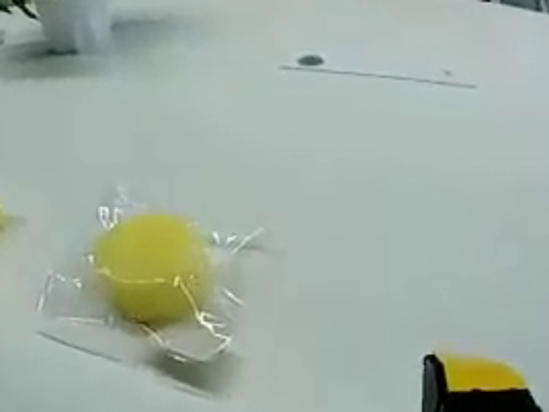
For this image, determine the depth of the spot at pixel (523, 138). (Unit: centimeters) Looks like 46.2 centimeters.
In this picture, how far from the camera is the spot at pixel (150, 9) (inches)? Close to 37.2 inches.
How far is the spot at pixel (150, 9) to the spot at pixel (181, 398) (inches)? approx 37.6 inches
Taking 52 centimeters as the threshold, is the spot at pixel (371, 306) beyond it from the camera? No.
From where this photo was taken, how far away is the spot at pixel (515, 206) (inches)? Somewhere near 14.7 inches.
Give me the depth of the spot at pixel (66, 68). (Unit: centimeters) Approximately 66.7 centimeters.
